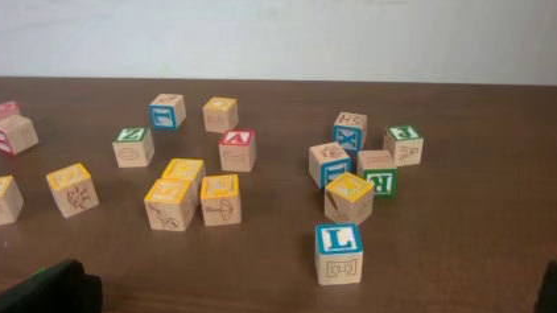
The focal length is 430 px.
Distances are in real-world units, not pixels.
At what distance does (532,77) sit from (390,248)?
0.416m

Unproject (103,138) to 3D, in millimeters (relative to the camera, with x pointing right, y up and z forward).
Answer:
(-203, 22, 507)

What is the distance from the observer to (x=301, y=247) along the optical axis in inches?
13.48

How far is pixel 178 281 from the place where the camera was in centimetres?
32.1

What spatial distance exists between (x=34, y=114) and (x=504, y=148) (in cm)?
57.5

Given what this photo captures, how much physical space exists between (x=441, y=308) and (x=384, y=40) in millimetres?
400

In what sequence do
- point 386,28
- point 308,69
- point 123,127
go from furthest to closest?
point 308,69, point 386,28, point 123,127

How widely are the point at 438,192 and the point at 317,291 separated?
0.527 feet

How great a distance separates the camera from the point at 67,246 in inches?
14.09

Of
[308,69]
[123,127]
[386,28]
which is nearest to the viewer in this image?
[123,127]

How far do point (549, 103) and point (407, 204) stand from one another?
11.92 inches

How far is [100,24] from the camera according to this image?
620mm

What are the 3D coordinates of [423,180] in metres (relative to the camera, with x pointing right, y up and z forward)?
(0.140, -0.023, 0.410)

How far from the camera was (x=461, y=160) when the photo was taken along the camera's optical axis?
1.430 feet

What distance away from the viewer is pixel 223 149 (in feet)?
1.407

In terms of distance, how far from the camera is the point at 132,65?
65.0 centimetres

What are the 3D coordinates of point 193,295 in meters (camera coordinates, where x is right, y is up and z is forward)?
(-0.059, -0.097, 0.310)

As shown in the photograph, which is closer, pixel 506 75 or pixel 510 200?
pixel 510 200

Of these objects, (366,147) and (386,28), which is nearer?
(366,147)

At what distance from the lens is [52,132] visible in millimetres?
522

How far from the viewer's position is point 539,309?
88 mm

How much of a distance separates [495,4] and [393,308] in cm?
44.5

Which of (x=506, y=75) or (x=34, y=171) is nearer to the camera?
(x=34, y=171)
